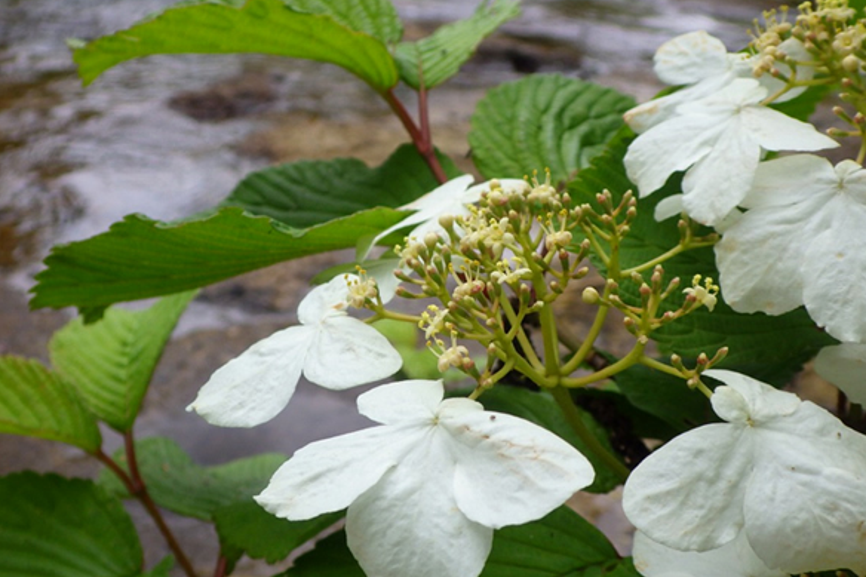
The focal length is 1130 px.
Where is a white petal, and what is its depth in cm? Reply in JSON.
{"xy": [417, 537], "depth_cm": 11.9}
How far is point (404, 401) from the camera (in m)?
0.129
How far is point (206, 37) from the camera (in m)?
0.188
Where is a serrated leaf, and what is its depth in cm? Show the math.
Position in the image: (184, 255)
Opposite edges: (36, 279), (404, 217)
Apparent size = sqrt((404 - 36)^2 + (279 - 217)^2) = 373 px
True size ≈ 5.5 cm
Depth = focal length * true size / apparent size = 1130 * 5.5 / 373 = 16.7 cm
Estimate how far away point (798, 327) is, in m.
0.158
